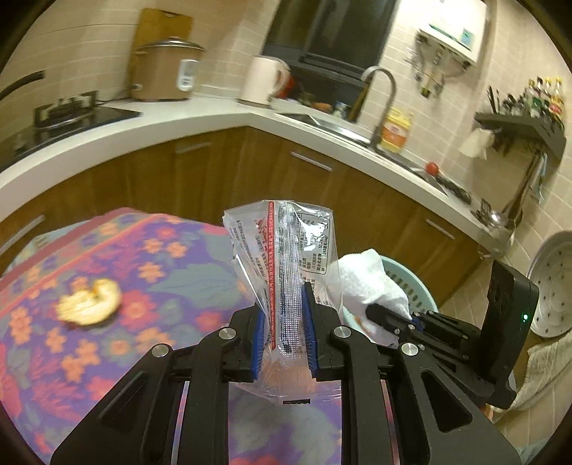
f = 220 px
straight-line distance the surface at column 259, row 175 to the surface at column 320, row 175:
23.2cm
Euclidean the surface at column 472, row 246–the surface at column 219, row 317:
84.6cm
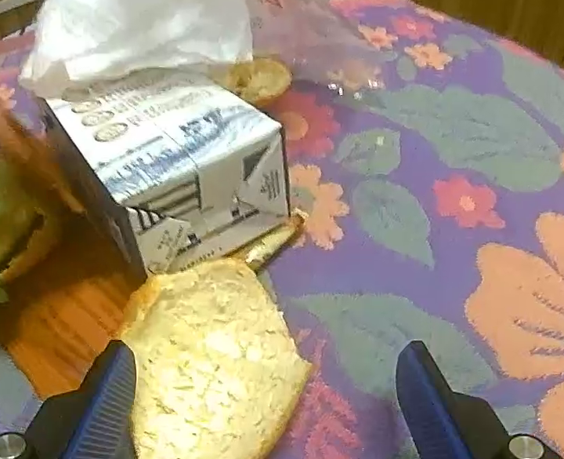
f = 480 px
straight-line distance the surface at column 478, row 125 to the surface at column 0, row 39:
39.3cm
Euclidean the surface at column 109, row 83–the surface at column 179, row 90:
3.1cm
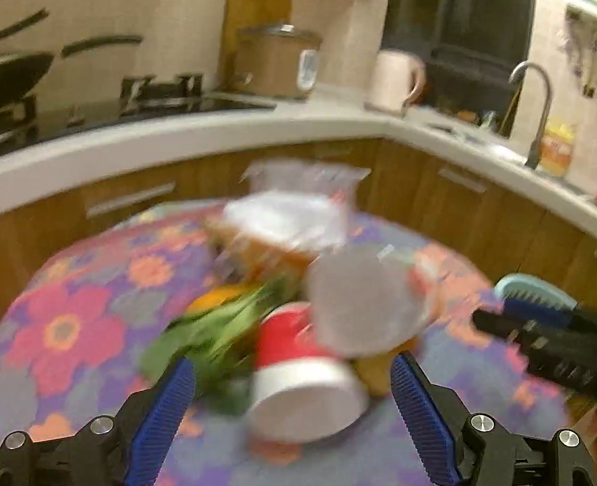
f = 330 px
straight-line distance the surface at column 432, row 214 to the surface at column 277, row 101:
56.3cm
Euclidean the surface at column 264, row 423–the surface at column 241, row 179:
49.4cm
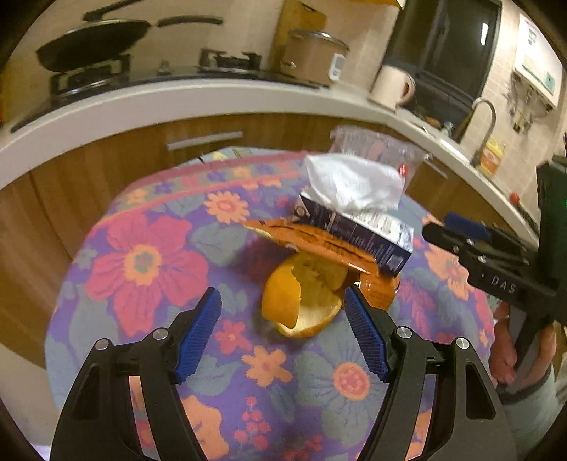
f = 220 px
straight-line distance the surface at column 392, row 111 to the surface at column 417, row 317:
105.6cm
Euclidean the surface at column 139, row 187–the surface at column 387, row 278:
32.5cm
